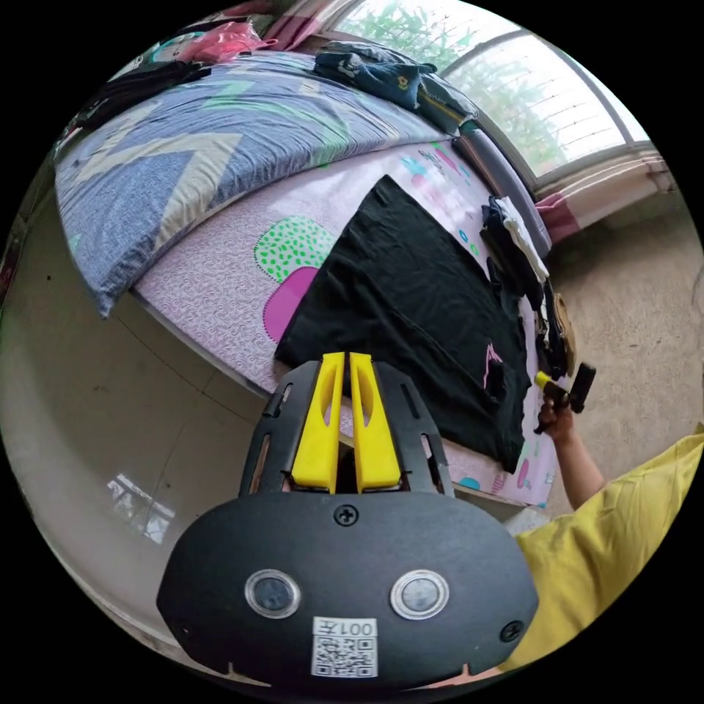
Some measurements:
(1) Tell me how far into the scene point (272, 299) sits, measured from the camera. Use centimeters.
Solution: Roughly 23.7 cm
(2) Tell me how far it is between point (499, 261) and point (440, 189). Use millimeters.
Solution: Roughly 358 mm
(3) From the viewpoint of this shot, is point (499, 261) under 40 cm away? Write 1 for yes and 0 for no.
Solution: 0
